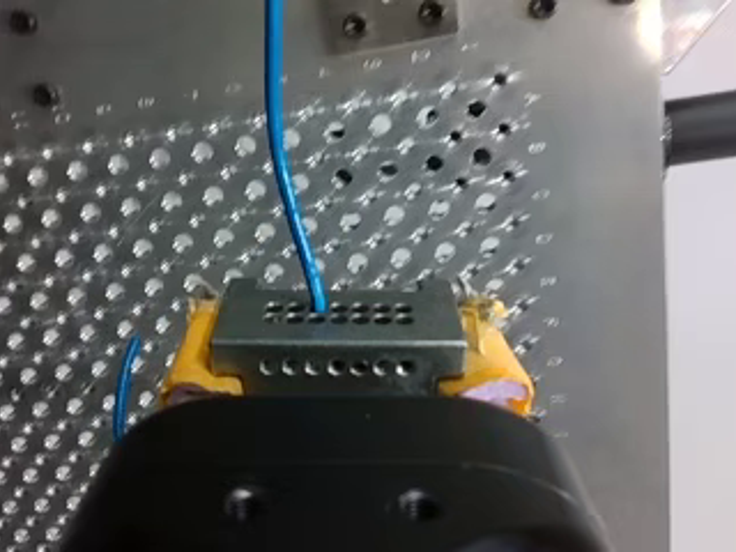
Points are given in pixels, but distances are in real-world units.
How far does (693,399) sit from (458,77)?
8.83 inches

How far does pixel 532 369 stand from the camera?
13.95 inches

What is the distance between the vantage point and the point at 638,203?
1.057 feet

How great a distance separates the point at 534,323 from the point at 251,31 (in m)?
0.189

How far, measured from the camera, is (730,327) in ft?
1.219

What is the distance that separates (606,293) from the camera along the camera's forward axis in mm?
337

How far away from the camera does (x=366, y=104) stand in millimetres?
299

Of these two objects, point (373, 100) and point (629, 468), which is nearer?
point (373, 100)

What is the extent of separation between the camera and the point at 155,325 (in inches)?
13.28

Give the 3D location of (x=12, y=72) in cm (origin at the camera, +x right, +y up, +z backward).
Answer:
(-15.7, 9.0, -30.4)

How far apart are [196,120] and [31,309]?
5.12 inches

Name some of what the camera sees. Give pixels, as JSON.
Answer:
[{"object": "thin blue cable", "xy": [284, 173]}]

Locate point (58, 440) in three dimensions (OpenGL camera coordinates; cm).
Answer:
(-16.6, -8.8, -36.6)

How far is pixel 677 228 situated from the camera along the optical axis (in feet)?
1.163

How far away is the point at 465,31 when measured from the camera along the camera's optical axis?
29.3 cm

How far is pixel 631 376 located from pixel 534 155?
124mm

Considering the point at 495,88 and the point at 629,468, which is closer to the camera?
the point at 495,88
